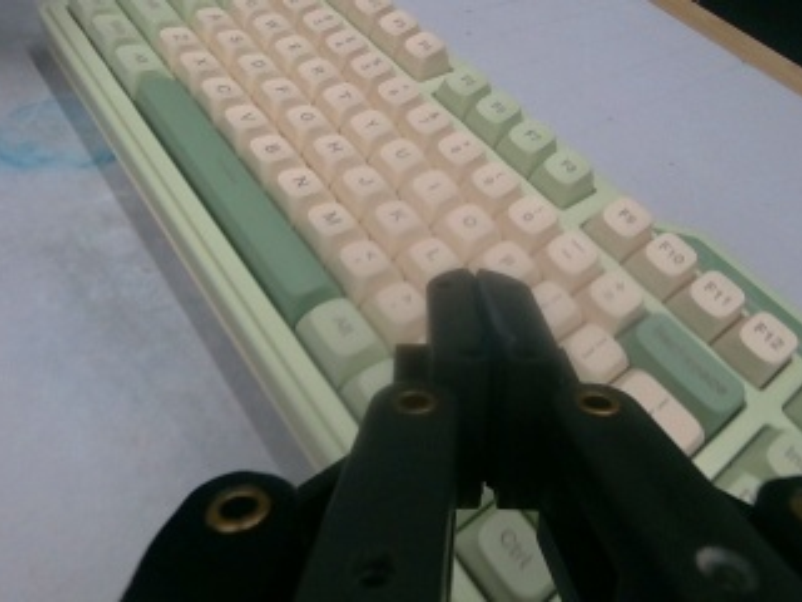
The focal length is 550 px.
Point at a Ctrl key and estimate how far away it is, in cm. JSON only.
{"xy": [499, 555], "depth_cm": 12.1}
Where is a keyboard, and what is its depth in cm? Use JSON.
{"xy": [344, 171], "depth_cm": 18.8}
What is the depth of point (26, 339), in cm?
16.1
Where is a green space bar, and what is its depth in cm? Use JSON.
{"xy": [294, 279], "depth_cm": 15.6}
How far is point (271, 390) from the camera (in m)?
0.15
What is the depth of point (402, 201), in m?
0.18
